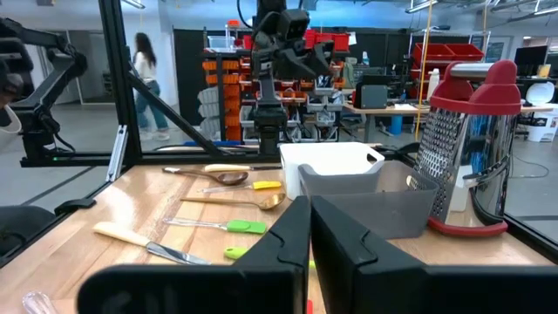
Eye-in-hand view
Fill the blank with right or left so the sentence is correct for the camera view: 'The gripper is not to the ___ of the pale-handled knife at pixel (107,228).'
left
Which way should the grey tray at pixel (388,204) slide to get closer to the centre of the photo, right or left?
left
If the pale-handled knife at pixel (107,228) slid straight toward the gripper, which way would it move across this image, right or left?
right
